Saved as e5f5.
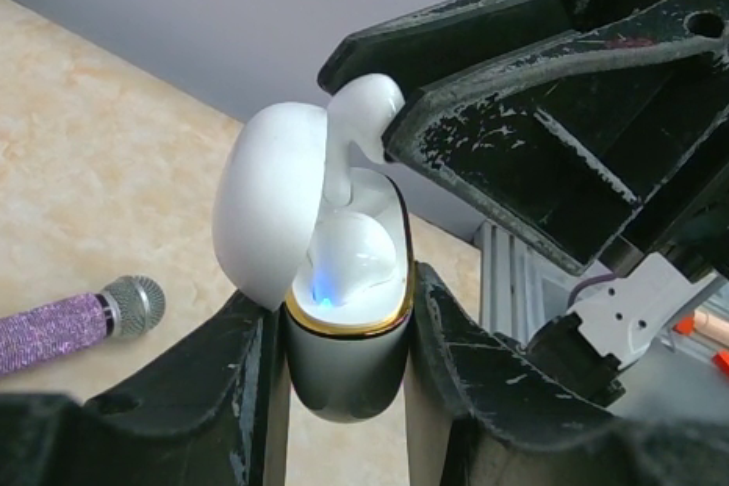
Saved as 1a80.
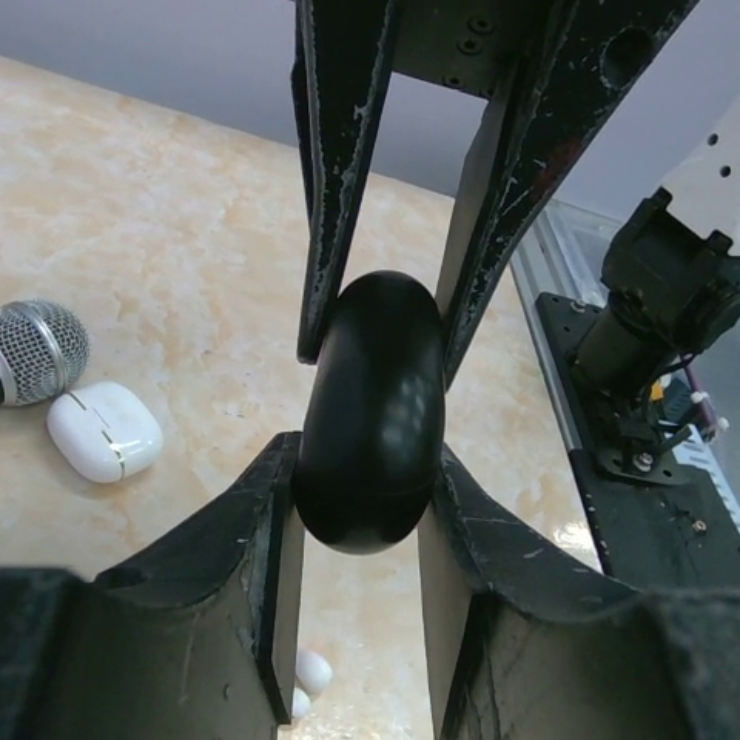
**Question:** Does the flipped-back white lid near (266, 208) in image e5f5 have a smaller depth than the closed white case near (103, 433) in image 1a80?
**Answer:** Yes

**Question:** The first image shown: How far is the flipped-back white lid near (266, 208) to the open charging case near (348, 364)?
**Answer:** Approx. 30 millimetres

